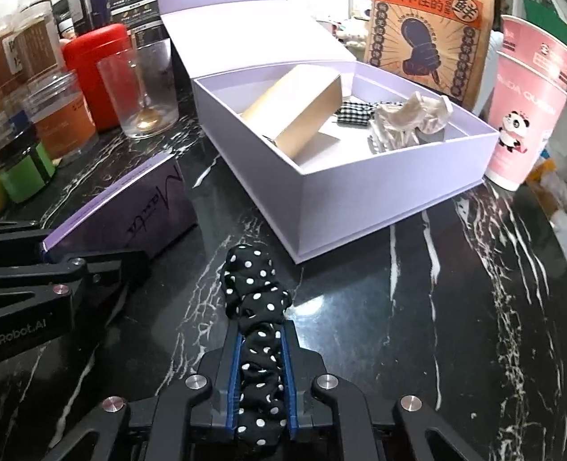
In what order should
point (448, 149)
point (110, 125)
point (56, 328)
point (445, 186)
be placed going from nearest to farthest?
point (56, 328) → point (448, 149) → point (445, 186) → point (110, 125)

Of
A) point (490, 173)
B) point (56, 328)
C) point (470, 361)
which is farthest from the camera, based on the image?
point (490, 173)

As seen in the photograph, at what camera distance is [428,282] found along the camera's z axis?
149 mm

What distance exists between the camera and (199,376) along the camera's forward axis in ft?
0.241

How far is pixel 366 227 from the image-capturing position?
0.549 feet

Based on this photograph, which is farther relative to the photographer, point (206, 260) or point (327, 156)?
point (327, 156)

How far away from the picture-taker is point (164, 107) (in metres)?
0.274

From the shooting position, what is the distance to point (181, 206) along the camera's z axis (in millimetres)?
164

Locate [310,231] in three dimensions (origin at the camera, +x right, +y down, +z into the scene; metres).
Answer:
(0.014, 0.000, 0.144)

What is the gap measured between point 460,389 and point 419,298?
5.9 centimetres

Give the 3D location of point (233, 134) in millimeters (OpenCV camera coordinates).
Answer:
(-35, -70, 187)

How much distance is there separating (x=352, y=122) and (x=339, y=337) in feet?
0.768

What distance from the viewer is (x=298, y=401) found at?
68mm

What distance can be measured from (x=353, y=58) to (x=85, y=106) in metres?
0.361

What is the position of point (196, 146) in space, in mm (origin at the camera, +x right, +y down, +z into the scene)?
(-86, -87, 260)

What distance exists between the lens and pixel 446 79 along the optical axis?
26.0 cm

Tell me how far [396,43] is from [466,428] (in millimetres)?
393

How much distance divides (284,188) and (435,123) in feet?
0.361

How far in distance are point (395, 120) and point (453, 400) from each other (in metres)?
0.177

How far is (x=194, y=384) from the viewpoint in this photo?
70 mm

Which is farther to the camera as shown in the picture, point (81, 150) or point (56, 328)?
point (81, 150)

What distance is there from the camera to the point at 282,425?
8.1cm

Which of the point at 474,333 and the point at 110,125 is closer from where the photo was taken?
the point at 474,333
